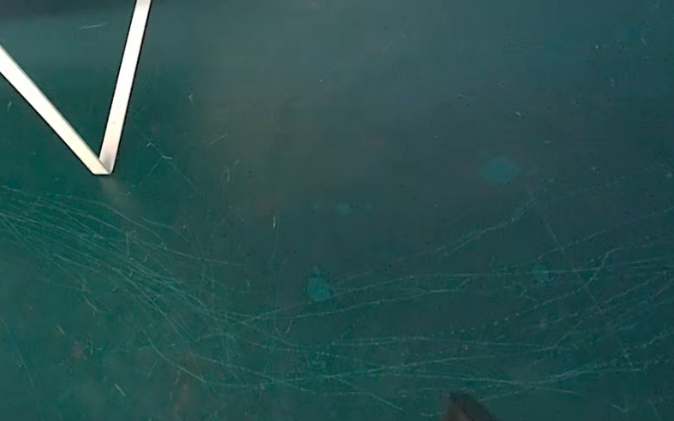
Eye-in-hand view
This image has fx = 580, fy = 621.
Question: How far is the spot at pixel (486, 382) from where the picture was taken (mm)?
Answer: around 317 mm

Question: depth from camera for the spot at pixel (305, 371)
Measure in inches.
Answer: around 12.6 in

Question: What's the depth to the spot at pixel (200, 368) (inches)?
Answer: around 12.6 in

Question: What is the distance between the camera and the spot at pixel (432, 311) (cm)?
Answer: around 33.0 cm

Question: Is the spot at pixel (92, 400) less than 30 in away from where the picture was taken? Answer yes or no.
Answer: yes

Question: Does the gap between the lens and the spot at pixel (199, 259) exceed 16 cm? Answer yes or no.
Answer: yes

